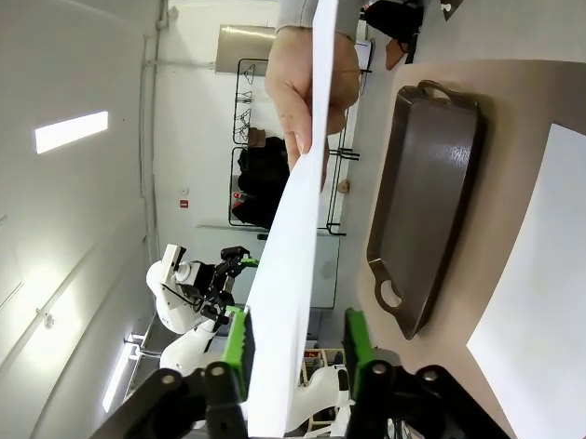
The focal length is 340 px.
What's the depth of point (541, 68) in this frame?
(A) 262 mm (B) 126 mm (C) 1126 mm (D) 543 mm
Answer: (A) 262 mm
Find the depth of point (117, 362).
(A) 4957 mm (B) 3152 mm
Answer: (B) 3152 mm
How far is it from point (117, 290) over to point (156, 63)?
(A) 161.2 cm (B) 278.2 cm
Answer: (B) 278.2 cm
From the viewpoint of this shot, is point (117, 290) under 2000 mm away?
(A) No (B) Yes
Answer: (A) No
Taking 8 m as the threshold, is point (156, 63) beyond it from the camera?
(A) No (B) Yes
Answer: (A) No
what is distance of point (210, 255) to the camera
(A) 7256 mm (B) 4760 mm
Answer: (B) 4760 mm
